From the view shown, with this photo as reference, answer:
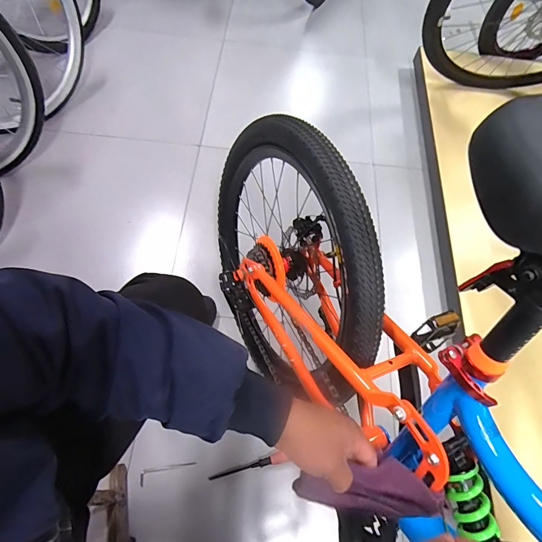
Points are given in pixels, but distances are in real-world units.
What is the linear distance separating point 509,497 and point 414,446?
120 millimetres

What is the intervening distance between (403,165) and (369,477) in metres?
0.997

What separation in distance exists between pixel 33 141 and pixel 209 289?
69.2 centimetres

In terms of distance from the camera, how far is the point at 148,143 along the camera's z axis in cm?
122.6

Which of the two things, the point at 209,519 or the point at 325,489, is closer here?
the point at 325,489

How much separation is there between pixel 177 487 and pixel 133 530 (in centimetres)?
10.7

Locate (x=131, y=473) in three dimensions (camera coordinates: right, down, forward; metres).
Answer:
(-0.296, 0.428, 0.755)

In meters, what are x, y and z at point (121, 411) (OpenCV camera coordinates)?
(-0.147, 0.138, 0.352)

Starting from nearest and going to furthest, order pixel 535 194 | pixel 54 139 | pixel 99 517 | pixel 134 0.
pixel 535 194
pixel 99 517
pixel 54 139
pixel 134 0

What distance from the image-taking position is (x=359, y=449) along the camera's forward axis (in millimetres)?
398

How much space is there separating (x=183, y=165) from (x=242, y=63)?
446 millimetres

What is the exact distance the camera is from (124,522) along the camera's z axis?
2.373ft

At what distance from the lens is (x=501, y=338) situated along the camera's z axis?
328mm

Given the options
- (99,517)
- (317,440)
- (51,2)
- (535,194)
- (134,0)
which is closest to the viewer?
(535,194)

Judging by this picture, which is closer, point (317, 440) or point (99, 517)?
point (317, 440)

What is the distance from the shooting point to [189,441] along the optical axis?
2.611 feet

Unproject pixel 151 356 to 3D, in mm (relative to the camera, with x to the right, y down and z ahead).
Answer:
(-110, 78, 327)

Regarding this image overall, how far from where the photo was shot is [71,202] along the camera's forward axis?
1.063 meters

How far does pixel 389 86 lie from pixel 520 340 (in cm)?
117.7

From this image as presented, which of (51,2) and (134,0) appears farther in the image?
(134,0)

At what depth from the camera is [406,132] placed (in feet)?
3.903

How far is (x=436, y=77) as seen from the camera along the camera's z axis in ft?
3.755

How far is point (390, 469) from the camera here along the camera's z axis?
1.343ft
